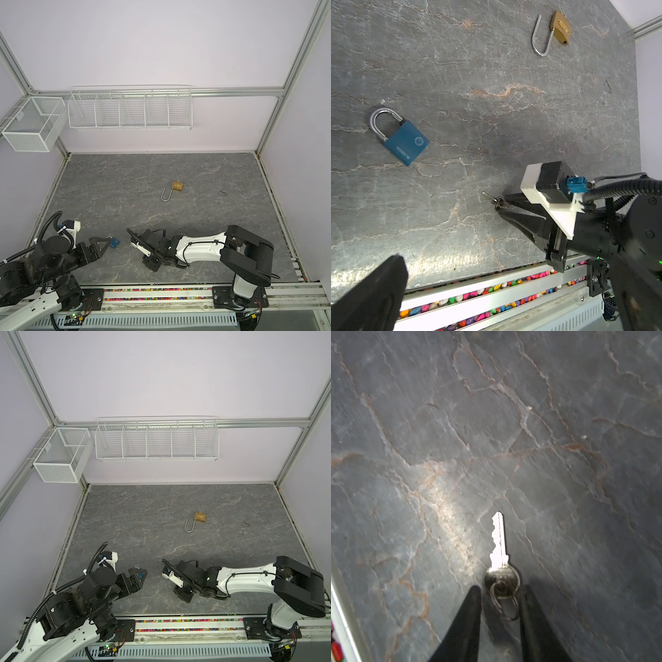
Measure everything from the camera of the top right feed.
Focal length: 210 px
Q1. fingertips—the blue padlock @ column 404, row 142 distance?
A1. That's about 19 cm.

